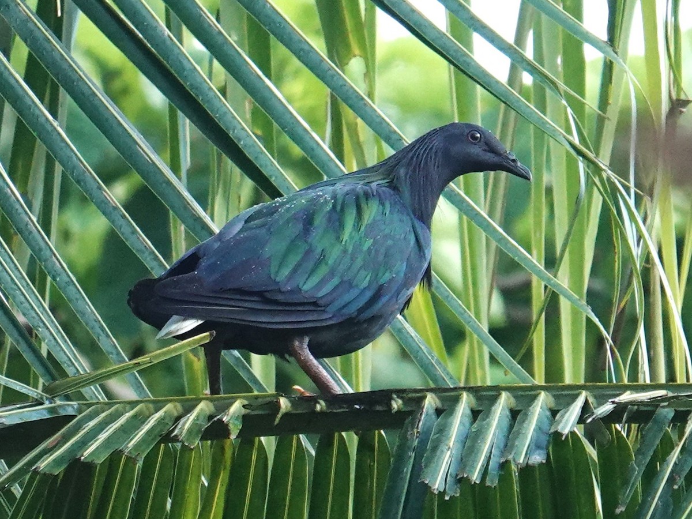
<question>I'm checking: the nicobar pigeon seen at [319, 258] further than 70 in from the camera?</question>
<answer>nope</answer>
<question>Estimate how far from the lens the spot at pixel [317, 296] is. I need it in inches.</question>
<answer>45.9 in</answer>
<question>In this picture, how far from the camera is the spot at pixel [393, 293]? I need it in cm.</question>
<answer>120.8 cm</answer>
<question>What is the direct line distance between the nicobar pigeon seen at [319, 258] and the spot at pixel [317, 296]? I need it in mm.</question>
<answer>34 mm</answer>
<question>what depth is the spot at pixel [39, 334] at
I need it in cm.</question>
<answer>97.3 cm</answer>
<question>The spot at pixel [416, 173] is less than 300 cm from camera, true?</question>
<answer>yep</answer>
